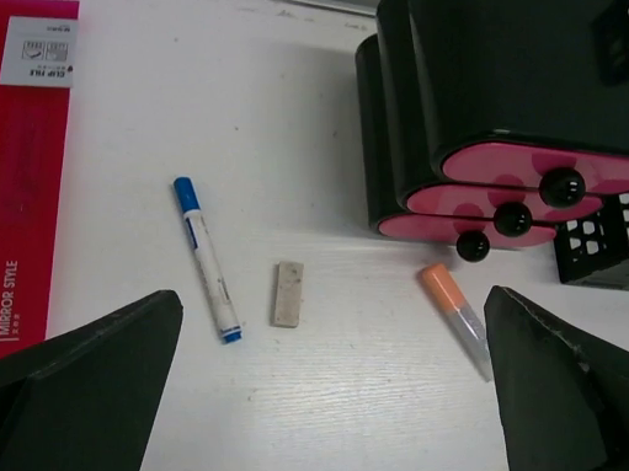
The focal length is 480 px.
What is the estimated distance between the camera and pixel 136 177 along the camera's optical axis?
0.412 m

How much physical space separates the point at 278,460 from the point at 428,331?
16.9 cm

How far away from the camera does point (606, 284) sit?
48.1cm

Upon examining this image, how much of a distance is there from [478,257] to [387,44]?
20.2 centimetres

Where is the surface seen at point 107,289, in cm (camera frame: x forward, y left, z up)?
(37.4, 15.7, -4.2)

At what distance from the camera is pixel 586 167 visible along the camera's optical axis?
32.8 centimetres

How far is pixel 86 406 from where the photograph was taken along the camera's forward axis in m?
0.099

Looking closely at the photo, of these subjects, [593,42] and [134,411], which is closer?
[134,411]

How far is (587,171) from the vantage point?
0.334 meters

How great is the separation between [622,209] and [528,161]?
0.174m

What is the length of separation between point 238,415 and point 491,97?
28.8 centimetres

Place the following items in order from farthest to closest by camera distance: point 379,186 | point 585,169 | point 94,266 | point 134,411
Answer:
point 379,186 → point 94,266 → point 585,169 → point 134,411

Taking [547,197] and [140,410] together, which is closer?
[140,410]

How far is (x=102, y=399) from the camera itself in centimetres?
10.4

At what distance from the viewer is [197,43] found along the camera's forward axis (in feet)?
1.559

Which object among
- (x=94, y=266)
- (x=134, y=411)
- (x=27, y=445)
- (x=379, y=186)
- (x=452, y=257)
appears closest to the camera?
(x=27, y=445)

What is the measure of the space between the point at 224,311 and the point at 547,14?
328mm

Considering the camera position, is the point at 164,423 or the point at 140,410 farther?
the point at 164,423

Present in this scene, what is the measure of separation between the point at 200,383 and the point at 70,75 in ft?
0.910

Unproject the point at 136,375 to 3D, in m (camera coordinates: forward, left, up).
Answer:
(0.120, 0.044, -0.035)

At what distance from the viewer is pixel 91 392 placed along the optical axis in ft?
0.330

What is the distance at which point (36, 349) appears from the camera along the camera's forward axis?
99 mm

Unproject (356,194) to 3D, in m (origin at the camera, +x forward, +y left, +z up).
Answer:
(0.460, -0.040, 0.038)
